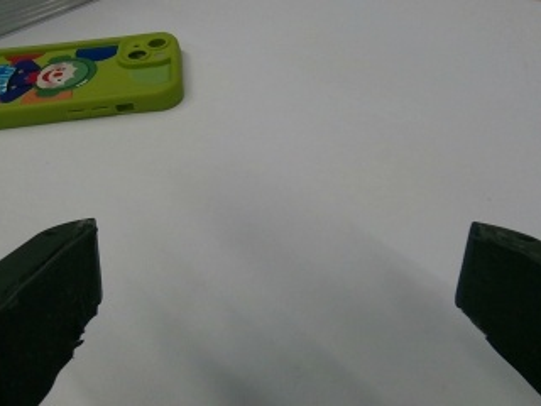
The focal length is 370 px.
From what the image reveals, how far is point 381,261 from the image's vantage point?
16.0 centimetres

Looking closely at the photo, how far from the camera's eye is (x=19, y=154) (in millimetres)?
196

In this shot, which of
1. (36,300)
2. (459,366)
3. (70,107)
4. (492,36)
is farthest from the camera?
(492,36)

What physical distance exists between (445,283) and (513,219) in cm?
5.1

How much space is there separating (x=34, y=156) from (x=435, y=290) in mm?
212

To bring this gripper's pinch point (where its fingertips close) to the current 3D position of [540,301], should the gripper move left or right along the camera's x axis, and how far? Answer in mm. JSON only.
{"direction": "right", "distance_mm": 50}

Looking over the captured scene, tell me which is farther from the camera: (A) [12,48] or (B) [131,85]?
(A) [12,48]

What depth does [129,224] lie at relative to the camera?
16.8cm

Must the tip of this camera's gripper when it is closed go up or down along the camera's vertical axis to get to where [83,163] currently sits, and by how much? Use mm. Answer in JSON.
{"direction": "up", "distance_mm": 28}

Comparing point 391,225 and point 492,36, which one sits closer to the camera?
point 391,225

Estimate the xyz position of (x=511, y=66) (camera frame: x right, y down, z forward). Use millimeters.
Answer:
(159, -90, 255)

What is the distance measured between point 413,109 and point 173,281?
17.1cm

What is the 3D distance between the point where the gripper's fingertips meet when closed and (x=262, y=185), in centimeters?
7.4

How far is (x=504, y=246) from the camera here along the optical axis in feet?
0.26

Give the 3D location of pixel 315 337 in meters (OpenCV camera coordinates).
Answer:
(0.016, 0.050, 0.139)

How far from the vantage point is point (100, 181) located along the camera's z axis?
185 millimetres

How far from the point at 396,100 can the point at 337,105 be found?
37 mm

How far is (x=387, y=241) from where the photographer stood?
0.17 meters

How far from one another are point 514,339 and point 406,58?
0.23 m

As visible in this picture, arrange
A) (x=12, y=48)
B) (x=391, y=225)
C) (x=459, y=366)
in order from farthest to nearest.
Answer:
(x=12, y=48), (x=391, y=225), (x=459, y=366)

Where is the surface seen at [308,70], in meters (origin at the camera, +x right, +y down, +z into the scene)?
(0.025, -0.090, 0.252)

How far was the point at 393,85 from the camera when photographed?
241 millimetres

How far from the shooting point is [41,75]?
0.736 feet

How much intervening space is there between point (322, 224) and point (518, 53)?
20.8 centimetres

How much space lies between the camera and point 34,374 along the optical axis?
0.202ft

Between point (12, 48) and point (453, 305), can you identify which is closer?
point (453, 305)

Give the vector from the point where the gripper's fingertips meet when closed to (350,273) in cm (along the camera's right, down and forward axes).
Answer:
(3.3, 2.3, 4.3)
